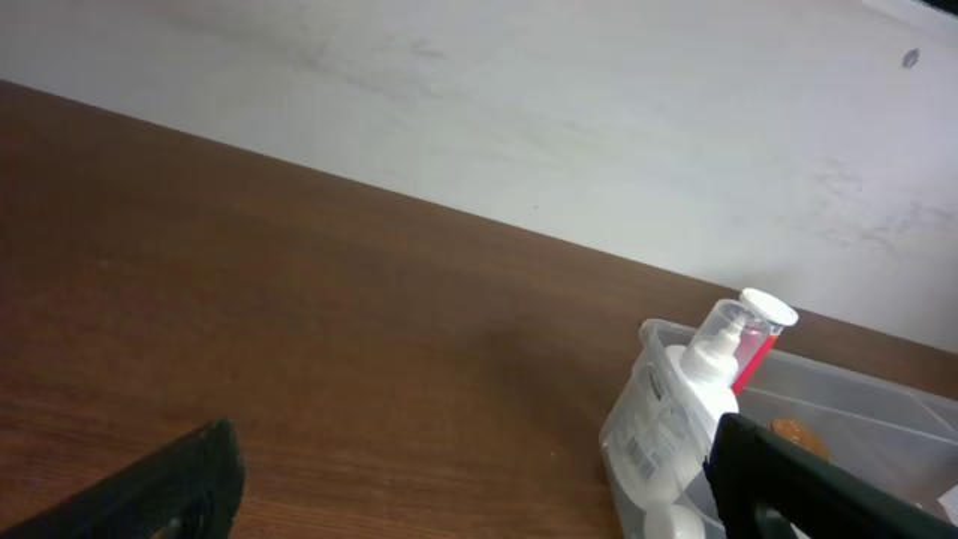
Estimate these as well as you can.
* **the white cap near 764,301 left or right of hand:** Right.
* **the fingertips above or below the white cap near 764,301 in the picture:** Below.
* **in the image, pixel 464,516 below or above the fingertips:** Below.
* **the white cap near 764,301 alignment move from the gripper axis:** 0.18 metres to the right, 0.08 metres down.
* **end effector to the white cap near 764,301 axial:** 0.19 metres.
